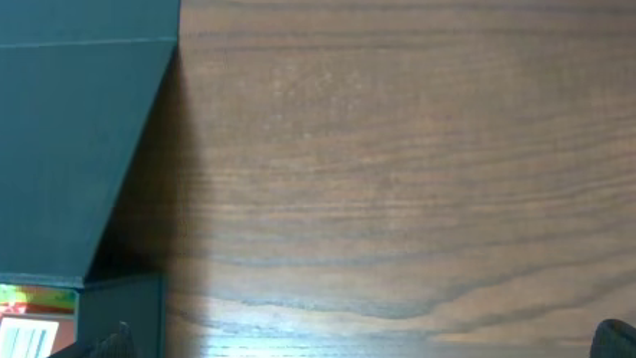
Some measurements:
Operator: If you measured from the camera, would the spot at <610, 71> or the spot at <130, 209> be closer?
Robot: the spot at <610, 71>
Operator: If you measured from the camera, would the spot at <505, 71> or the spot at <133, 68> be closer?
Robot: the spot at <505, 71>
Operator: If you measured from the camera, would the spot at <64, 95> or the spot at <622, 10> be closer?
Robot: the spot at <622, 10>
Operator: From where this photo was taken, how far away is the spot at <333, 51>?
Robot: about 31.9 cm
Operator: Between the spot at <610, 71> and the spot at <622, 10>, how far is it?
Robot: about 3.9 cm
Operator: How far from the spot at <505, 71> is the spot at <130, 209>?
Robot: about 27.6 cm
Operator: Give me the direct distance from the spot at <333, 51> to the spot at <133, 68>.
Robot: about 14.2 cm
